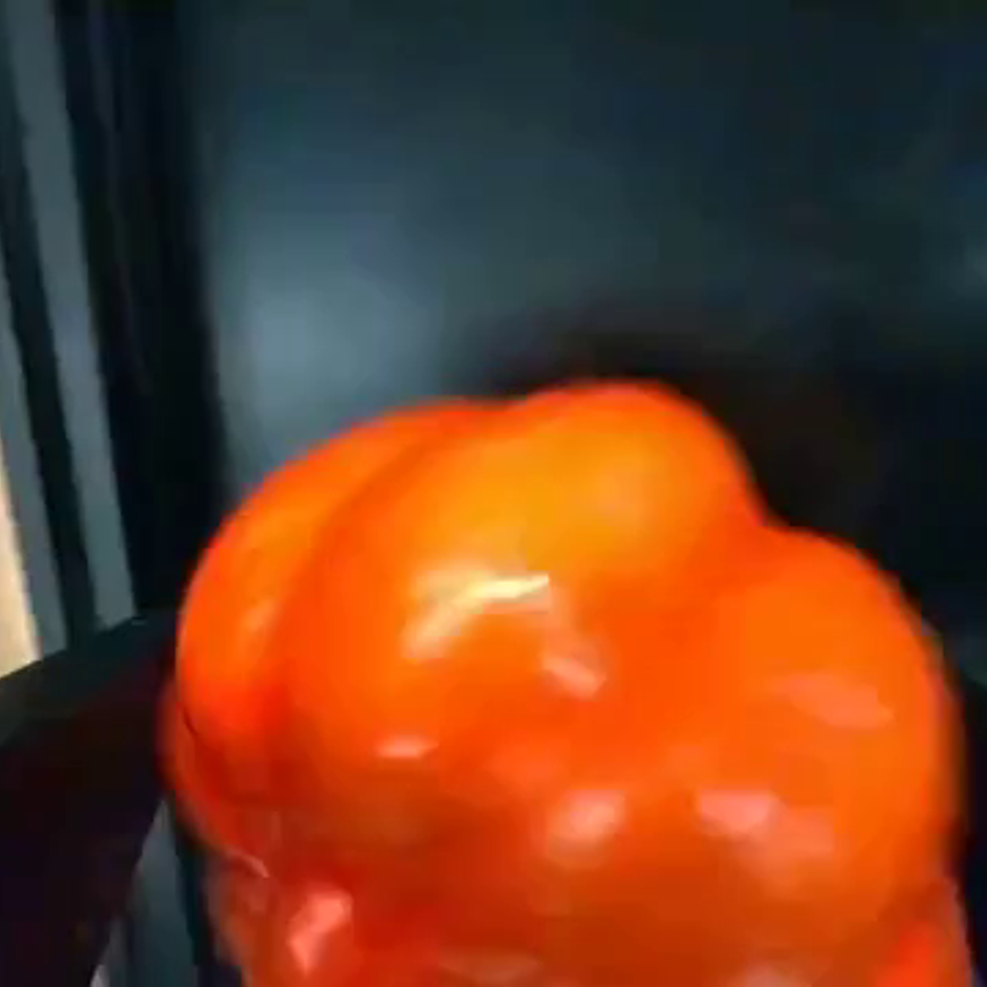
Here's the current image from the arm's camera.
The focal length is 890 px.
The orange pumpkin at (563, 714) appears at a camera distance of 2.6 in.
